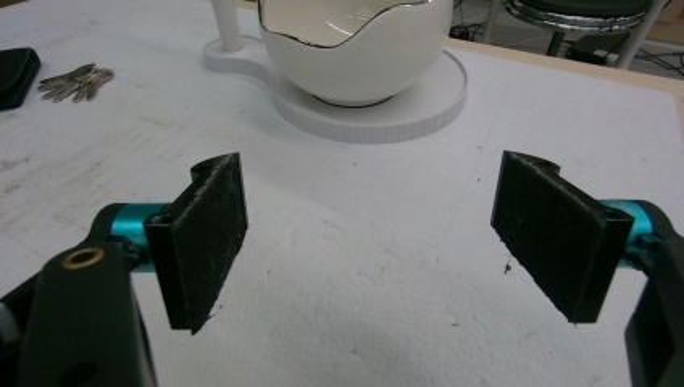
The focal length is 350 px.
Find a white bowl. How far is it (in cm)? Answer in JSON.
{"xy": [352, 49], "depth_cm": 20.4}
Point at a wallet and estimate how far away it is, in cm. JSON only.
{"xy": [20, 60], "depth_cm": 33.3}
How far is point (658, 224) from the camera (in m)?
0.078
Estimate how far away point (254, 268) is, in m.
0.182
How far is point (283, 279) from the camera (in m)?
0.177
